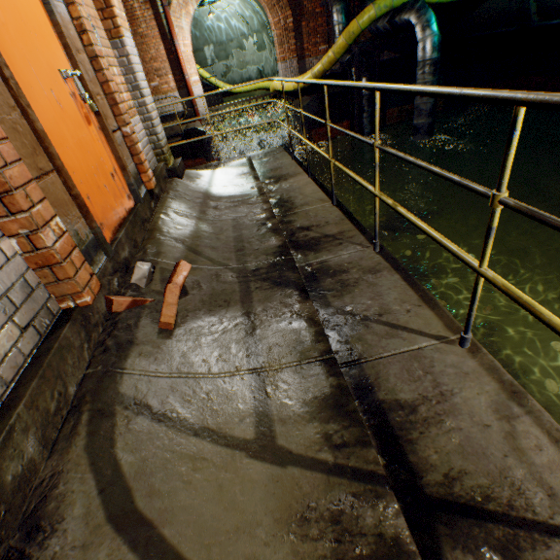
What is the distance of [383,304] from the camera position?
2.32m

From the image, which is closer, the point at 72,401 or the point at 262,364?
the point at 72,401

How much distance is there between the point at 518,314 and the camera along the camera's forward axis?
343 inches

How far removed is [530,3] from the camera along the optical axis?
8.91 metres

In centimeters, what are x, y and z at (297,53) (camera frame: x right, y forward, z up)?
(66, 1224, 865)

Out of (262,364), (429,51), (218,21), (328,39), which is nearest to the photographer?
(262,364)

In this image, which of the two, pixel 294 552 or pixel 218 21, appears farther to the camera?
pixel 218 21

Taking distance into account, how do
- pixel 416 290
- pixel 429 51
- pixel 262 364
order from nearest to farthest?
pixel 262 364
pixel 416 290
pixel 429 51

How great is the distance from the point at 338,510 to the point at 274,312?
128 cm

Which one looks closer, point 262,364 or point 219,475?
point 219,475

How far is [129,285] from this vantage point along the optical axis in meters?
2.30

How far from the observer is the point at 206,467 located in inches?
53.6

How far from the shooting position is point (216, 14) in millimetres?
17630

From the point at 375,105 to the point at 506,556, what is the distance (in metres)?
2.51

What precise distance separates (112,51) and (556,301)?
453 inches

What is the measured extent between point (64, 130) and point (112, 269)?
39.6 inches

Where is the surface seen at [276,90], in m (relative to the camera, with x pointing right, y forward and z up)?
(-0.17, 13.15, 7.82)

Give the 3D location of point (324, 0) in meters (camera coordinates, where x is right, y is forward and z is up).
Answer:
(1.56, 11.53, 10.00)

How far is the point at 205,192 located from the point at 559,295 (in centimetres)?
1014

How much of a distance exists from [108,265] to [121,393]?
1.02 m

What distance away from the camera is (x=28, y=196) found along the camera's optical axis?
4.78ft

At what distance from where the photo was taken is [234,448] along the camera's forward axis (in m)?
1.44

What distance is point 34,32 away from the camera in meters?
2.09
